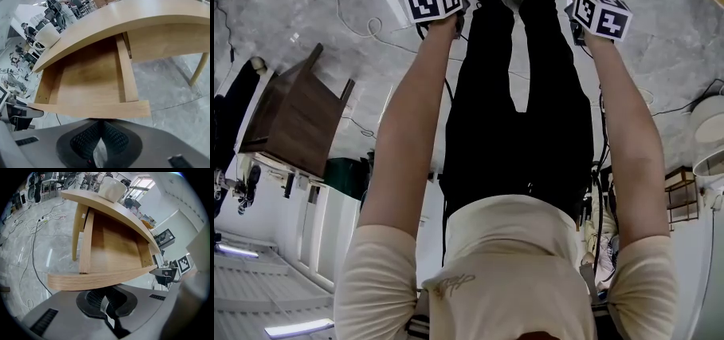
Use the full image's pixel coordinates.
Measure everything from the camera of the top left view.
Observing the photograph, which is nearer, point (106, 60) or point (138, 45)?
point (138, 45)

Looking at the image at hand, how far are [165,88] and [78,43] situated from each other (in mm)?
550

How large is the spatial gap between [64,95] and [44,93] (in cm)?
11.5

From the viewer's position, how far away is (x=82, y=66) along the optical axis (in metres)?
0.255

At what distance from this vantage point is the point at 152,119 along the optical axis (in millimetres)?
365

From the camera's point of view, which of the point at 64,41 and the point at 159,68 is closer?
the point at 64,41

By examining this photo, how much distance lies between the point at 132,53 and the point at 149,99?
37.7cm

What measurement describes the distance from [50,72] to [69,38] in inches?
8.33

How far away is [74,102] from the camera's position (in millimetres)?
205

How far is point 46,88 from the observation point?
259mm

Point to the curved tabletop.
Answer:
[138, 16]

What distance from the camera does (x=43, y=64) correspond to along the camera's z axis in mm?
173

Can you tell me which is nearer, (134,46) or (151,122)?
(134,46)

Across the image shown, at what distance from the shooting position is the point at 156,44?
5.05 inches

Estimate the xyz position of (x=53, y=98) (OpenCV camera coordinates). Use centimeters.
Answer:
(-21.8, 6.5, 25.7)

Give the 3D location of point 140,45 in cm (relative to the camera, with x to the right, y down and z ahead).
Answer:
(8.3, -8.7, 14.4)

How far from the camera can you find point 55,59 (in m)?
0.157

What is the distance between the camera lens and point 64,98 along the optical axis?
22.8cm
